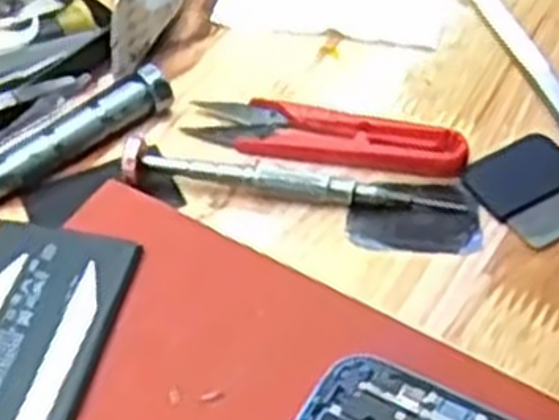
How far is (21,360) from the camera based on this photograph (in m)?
0.347

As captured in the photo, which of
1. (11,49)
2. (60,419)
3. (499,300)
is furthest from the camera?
(11,49)

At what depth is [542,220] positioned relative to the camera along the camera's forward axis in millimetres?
390

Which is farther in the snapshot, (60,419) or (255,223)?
(255,223)

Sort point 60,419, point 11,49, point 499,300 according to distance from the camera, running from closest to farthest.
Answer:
point 60,419 < point 499,300 < point 11,49

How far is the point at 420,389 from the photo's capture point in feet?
1.092

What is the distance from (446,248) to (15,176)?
151 millimetres

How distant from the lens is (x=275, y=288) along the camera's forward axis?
1.210 feet

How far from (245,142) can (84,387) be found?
0.115 m

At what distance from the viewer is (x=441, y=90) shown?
0.436 meters

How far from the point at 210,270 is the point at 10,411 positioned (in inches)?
3.06

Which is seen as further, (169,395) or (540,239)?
(540,239)

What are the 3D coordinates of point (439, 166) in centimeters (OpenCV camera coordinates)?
(5.7, -1.5, 40.6)

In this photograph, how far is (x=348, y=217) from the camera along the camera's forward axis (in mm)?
394

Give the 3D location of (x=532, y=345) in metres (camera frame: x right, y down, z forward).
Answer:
(0.081, 0.043, 0.361)

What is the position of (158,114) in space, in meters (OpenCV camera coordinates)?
(-0.045, -0.036, 0.430)

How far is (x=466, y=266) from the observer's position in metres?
0.383

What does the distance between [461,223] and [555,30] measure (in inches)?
4.36

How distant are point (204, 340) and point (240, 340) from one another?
0.037 feet

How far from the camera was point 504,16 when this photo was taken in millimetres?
455

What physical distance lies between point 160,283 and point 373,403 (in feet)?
0.271

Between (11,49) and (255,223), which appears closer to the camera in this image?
(255,223)

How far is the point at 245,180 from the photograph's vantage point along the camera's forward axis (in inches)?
15.62
